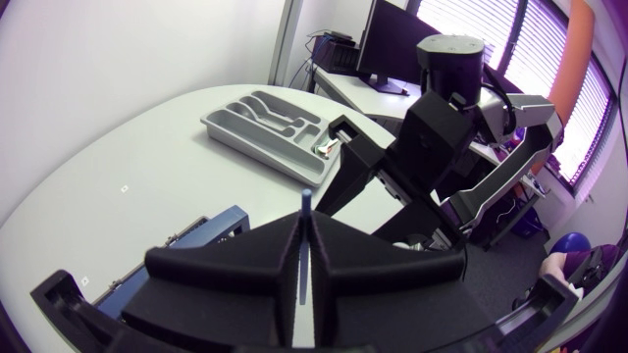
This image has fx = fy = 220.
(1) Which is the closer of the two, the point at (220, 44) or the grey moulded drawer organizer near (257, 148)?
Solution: grey moulded drawer organizer near (257, 148)
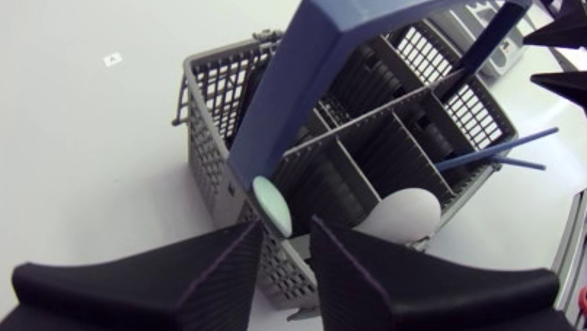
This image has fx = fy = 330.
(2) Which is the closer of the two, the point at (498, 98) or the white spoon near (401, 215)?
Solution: white spoon near (401, 215)
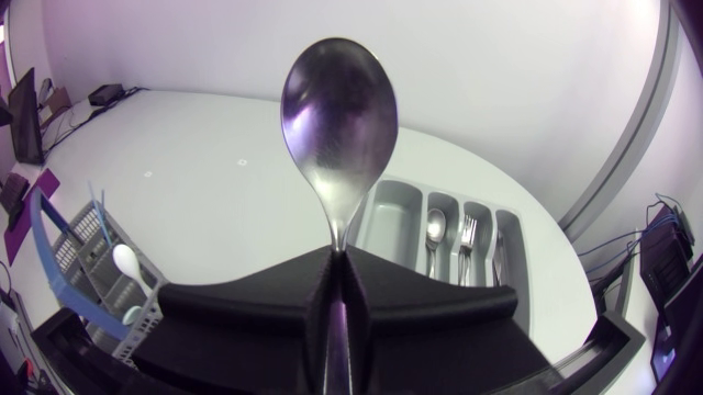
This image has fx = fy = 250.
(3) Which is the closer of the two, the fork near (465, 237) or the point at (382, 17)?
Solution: fork near (465, 237)
